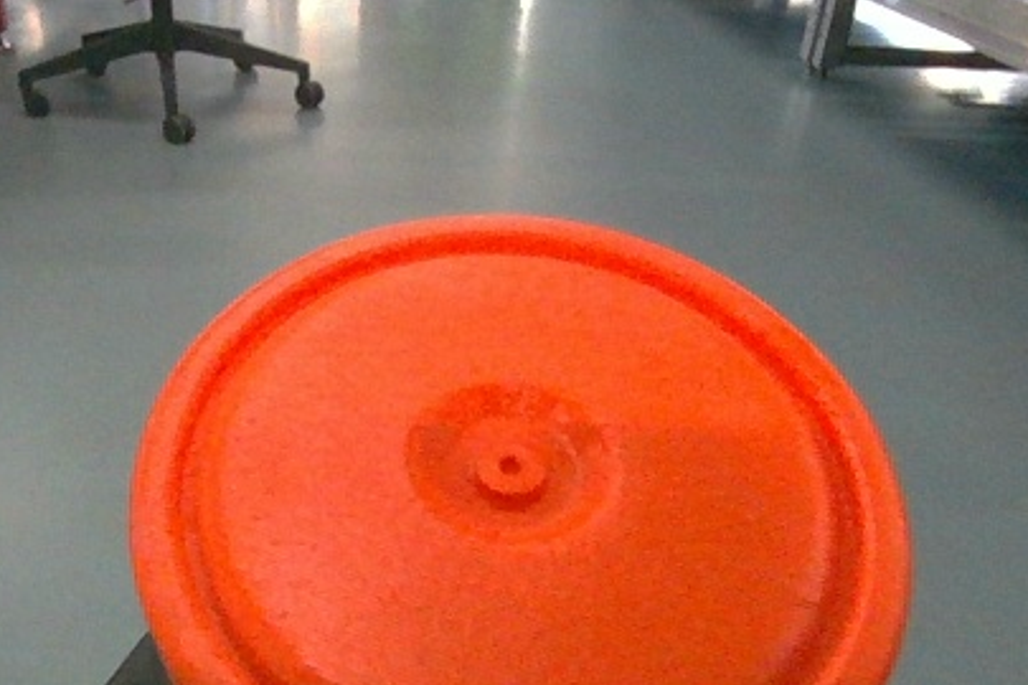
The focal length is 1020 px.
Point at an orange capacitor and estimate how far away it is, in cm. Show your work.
Position in the image: (526, 539)
Endpoints: (138, 593), (909, 593)
Size in the image = 909 - 138 = 771 px
Real size ~ 4.7 cm
Distance = focal length * real size / size in the image = 1020 * 4.7 / 771 = 6.2 cm
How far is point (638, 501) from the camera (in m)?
0.07
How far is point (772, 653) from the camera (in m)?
0.06
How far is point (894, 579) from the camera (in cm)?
6.3
